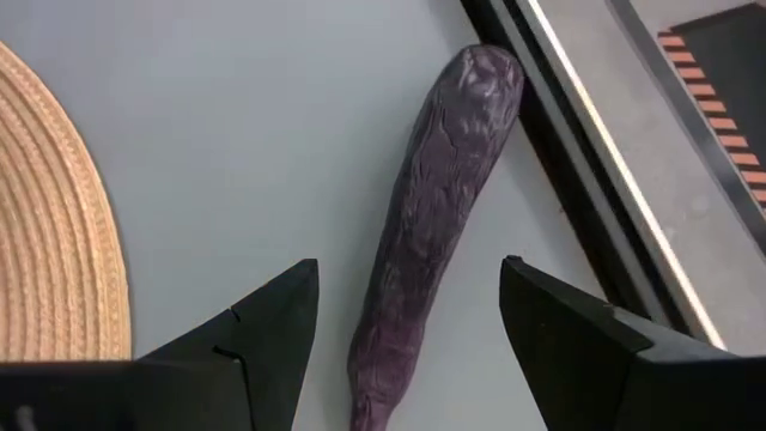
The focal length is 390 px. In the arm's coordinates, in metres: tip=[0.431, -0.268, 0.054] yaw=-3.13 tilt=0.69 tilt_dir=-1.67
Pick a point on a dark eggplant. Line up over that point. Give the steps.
Dark eggplant: pixel (433, 216)
Spot straight below the gripper: (402, 290)
Offset right in the image ≈ 0.011 m
Offset up in the image ≈ 0.026 m
Image right, in the arm's axes = (cos(yaw), sin(yaw)) = (cos(-3.13), sin(-3.13)) = (-1.000, -0.012)
Image up, in the arm's axes = (-sin(yaw), cos(yaw)) = (0.012, -1.000)
Move = offset right · image right + offset up · image up = 0.011 · (-1.000, -0.012) + 0.026 · (0.012, -1.000) = (-0.011, -0.026) m
Target = tip + move = (0.431, -0.268) + (-0.011, -0.026) = (0.420, -0.294) m
Length of the move = √((-0.011)² + (-0.026)²) = 0.028 m
Already lined up (within 0.02 m)? 0.028 ≥ 0.02, so no
